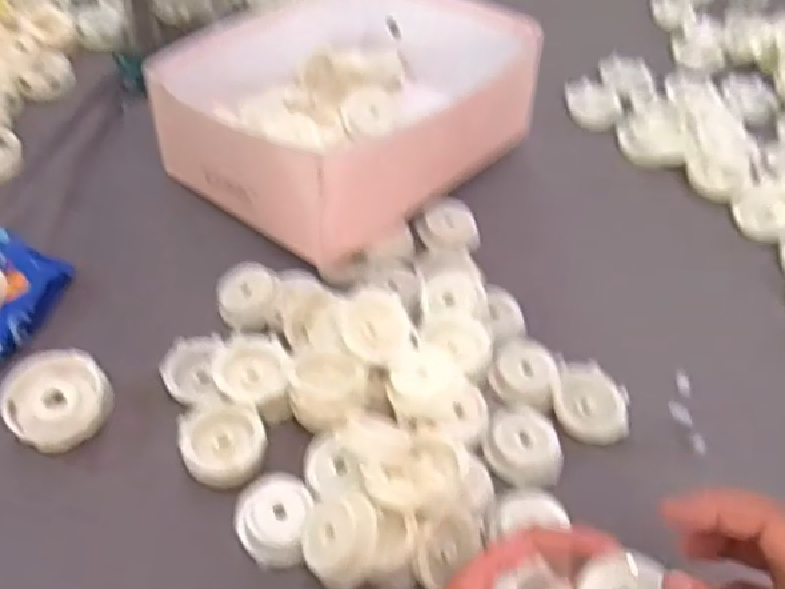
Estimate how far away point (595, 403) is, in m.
0.531
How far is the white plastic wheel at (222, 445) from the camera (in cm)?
50.2
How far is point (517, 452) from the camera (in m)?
0.508
